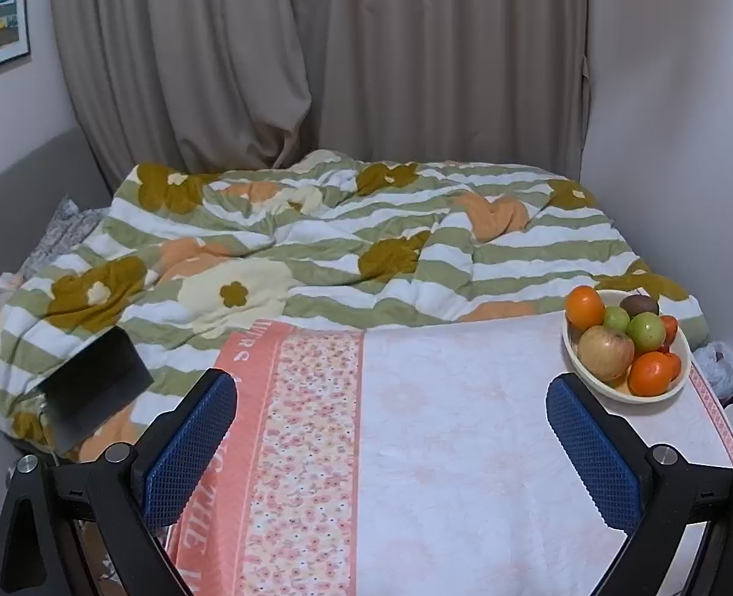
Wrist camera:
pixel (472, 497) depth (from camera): 32.4cm
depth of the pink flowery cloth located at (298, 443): 38.7cm
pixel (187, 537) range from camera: 27.5cm
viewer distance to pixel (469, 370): 44.4cm
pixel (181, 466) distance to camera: 7.7cm
